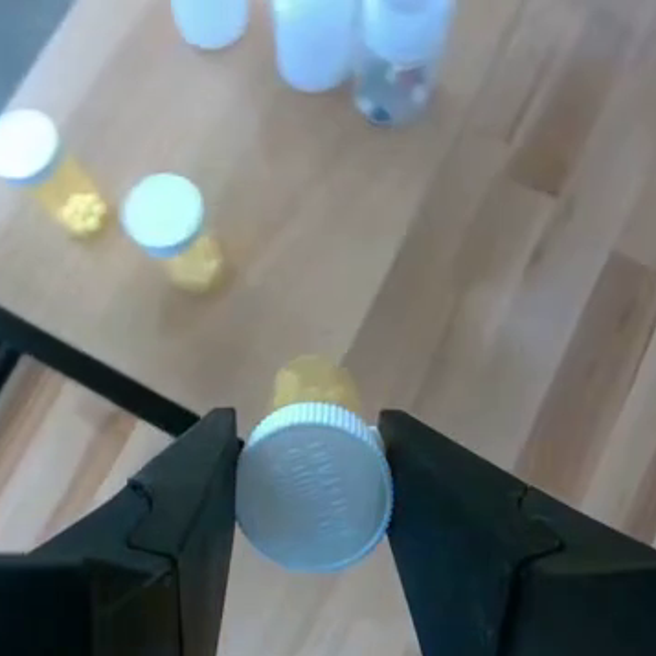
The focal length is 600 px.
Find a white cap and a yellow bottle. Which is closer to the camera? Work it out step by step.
White cap: at (315, 487), depth: about 9.0 cm
Yellow bottle: at (24, 157), depth: about 20.5 cm
Comparison: 9.0 < 20.5
Answer: white cap
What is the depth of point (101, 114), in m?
0.274
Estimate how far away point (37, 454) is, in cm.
39.4
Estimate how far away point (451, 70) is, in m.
0.263
